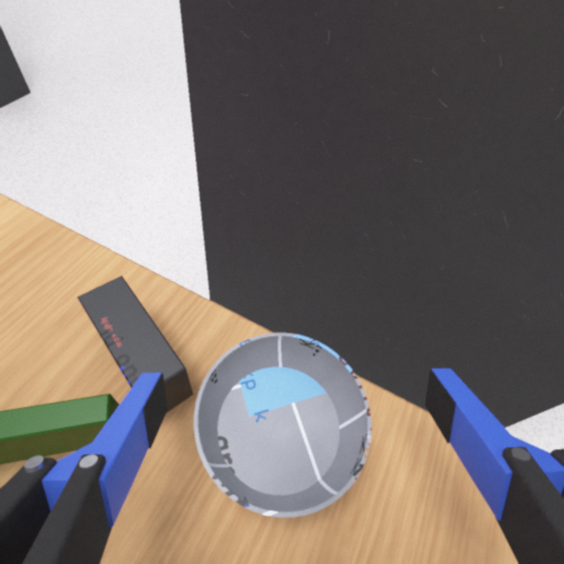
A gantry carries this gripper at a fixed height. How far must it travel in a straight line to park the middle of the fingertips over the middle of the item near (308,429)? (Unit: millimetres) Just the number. 4
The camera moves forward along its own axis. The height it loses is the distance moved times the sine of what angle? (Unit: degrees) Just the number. 54
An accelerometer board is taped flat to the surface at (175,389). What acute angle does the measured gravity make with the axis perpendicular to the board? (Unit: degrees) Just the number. 90
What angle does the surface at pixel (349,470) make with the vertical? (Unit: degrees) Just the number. 16
